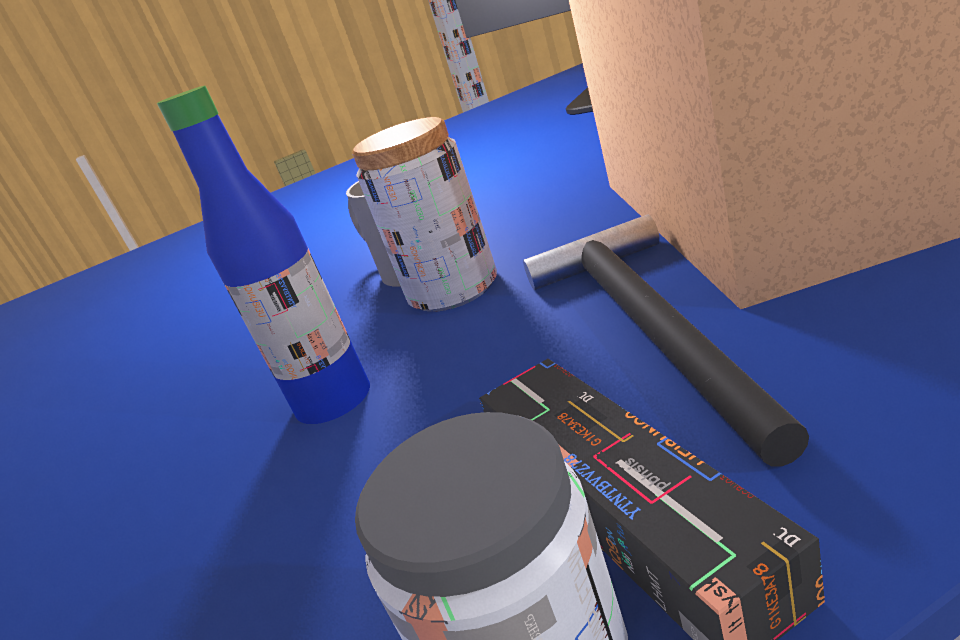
The picture puts the jar located at (485, 537) at a depth of 206 mm.
In the real scene, the bottle located at (267, 269) and the jar located at (485, 537) are separated by 283 mm, point to point.
The distance of the box located at (673, 515) from the surface at (356, 469) is about 219 mm.
